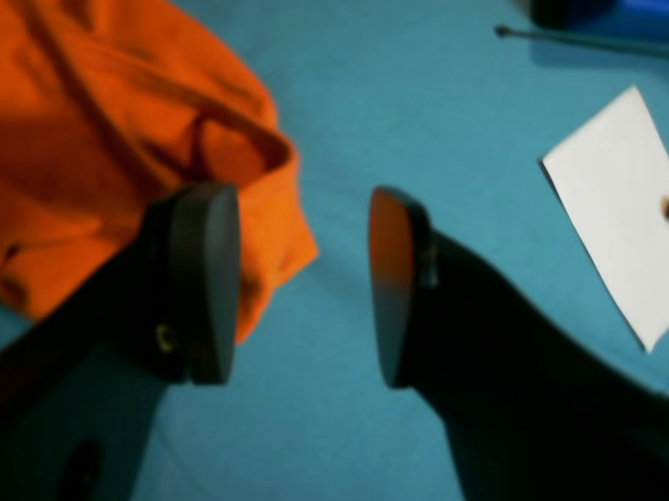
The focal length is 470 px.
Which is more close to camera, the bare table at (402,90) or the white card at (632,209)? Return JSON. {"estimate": "bare table"}
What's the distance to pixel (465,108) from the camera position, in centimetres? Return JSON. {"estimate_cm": 24.7}
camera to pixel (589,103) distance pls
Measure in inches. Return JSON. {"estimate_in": 10.7}
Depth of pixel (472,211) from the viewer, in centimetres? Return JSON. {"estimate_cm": 25.4}
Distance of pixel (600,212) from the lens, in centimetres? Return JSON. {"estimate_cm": 27.9}
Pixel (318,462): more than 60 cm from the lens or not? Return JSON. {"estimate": false}
